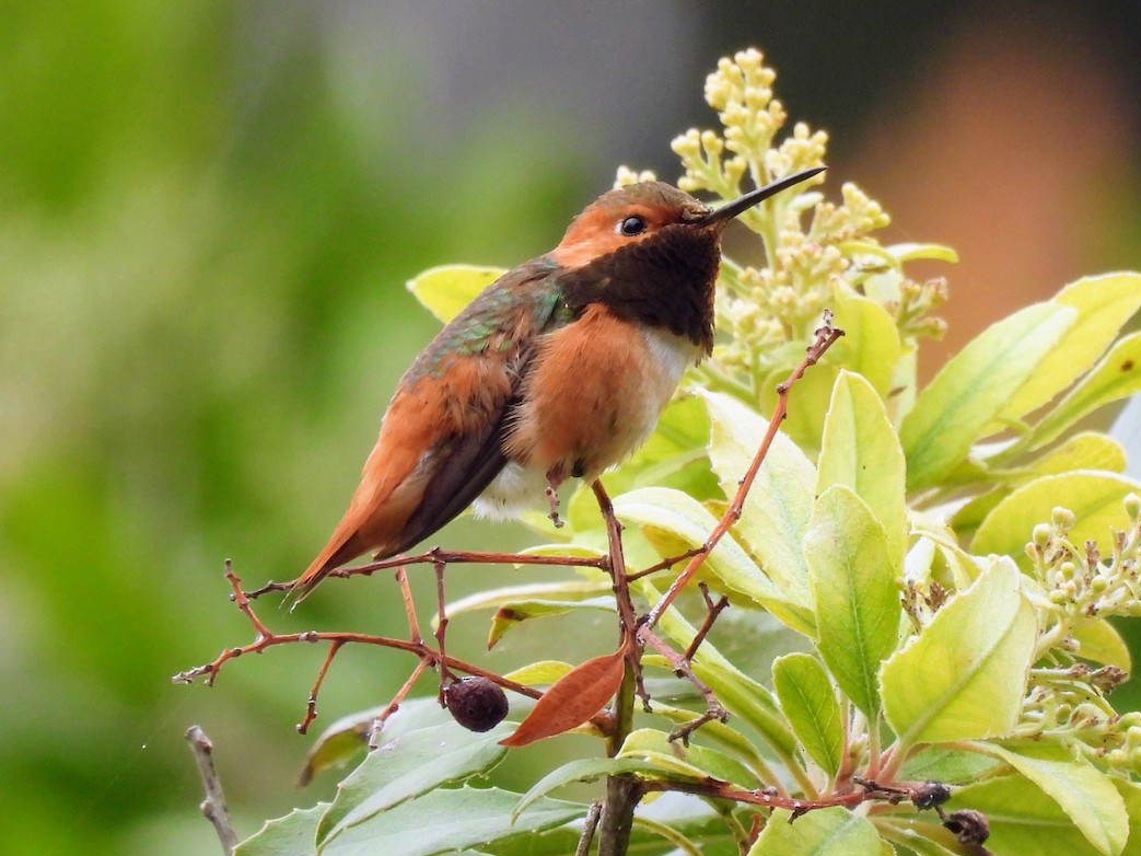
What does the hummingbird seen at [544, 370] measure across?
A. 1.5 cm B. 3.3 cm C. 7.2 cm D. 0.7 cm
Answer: B. 3.3 cm
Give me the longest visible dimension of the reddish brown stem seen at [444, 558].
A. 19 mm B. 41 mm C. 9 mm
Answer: B. 41 mm
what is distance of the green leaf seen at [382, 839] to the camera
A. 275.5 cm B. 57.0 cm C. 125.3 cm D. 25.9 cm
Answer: D. 25.9 cm
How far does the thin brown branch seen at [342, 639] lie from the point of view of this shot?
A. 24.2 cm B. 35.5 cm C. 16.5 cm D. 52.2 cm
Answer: A. 24.2 cm
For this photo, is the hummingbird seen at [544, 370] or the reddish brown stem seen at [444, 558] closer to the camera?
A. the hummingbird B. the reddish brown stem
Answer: B. the reddish brown stem
